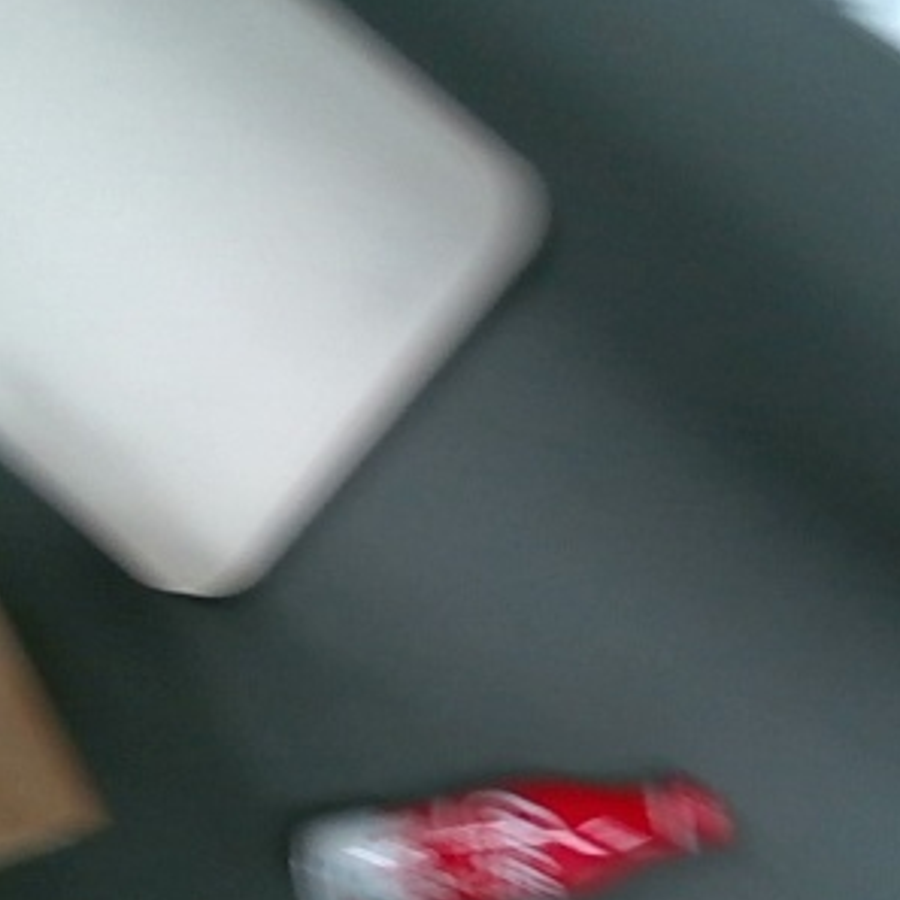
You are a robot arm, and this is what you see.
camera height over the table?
It's 0.571 meters up.
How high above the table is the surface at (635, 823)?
Its height is 0.038 meters.
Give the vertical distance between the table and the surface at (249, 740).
Its height is 0.000 meters.
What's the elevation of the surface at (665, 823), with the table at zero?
Its height is 0.036 meters.
